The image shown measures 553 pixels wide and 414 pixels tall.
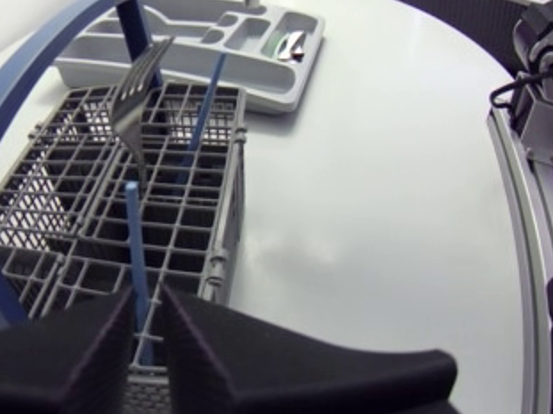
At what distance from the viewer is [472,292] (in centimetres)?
32.2

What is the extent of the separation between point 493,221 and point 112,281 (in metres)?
0.367

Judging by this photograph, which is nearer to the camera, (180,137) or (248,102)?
(180,137)

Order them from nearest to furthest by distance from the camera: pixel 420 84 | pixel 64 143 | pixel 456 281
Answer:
pixel 64 143 → pixel 456 281 → pixel 420 84

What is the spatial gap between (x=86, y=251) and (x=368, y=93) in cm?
43.6

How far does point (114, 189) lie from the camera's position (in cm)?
21.2

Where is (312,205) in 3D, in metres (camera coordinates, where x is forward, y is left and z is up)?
(0.378, -0.034, 0.001)

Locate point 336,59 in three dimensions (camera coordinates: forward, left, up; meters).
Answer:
(0.582, -0.102, 0.217)

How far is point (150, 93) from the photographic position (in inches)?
11.04

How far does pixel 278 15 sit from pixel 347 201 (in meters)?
0.374

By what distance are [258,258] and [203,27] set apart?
0.443 meters

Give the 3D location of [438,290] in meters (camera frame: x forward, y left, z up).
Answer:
(0.322, -0.142, -0.069)

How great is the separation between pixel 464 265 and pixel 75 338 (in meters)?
0.353

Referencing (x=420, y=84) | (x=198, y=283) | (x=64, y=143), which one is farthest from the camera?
(x=420, y=84)

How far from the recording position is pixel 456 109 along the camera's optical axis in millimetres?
509

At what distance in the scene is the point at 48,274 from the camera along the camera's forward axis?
174mm

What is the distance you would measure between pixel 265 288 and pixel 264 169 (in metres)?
0.138

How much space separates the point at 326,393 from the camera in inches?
1.67

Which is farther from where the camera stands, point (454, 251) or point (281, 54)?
point (281, 54)

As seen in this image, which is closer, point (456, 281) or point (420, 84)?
point (456, 281)

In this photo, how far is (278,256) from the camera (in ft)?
1.107

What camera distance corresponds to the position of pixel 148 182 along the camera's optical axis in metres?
0.217

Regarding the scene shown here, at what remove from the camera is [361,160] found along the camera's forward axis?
0.426 meters
